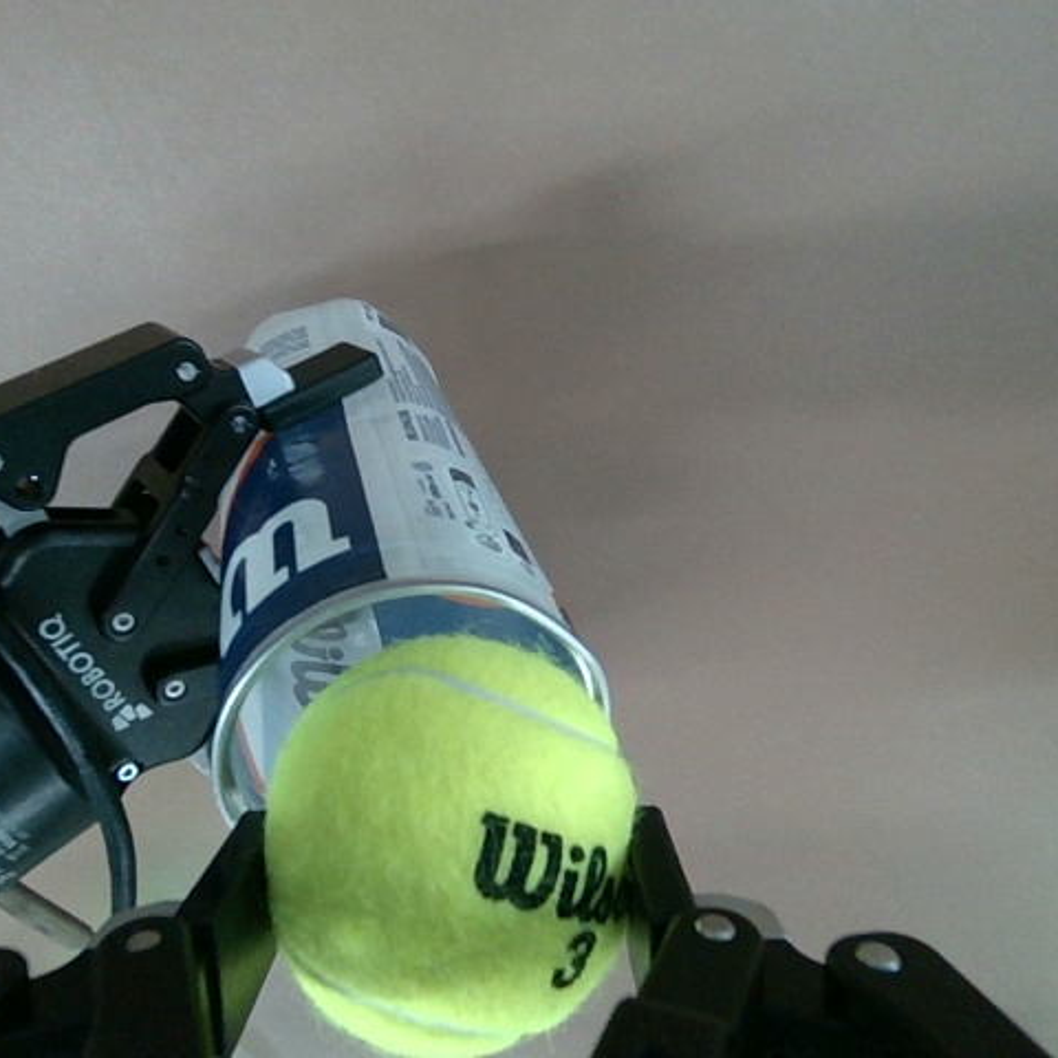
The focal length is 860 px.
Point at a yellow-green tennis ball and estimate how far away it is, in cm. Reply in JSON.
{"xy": [450, 794], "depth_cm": 12.4}
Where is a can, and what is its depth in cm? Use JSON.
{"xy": [373, 538], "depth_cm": 17.6}
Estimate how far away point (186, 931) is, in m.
0.114
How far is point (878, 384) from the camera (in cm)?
35.9
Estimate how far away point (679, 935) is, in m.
0.111
